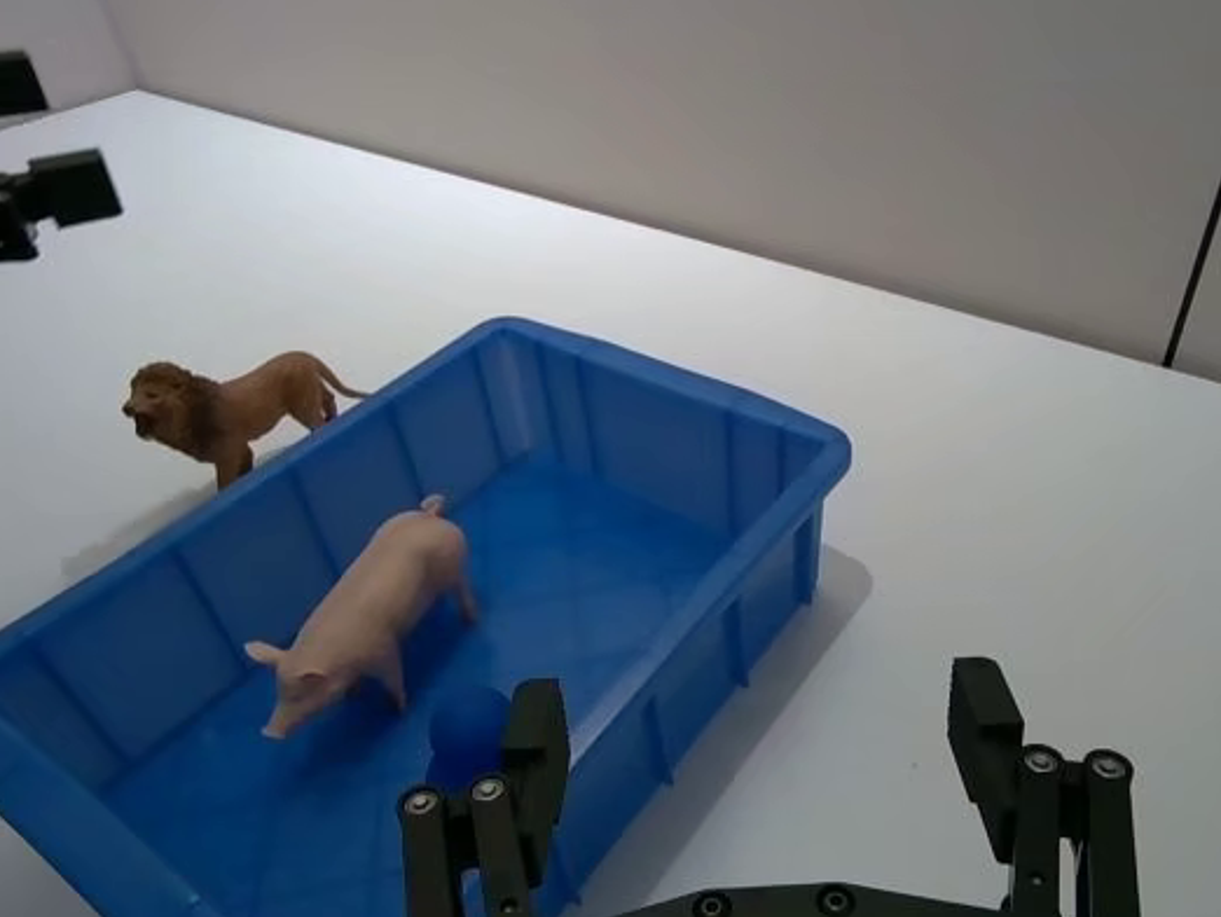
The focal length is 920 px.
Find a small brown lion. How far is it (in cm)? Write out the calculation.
Pixel: (218, 408)
Edges: (158, 443), (305, 350)
Apparent size = √((305 - 158)² + (443 - 350)²) = 174 px
True size ≈ 7.4 cm
Distance from the camera = focal length × true size / apparent size = 920 × 7.4 / 174 = 39.1 cm
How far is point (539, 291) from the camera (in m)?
0.567
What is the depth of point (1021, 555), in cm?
38.3
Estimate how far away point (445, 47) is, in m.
0.650
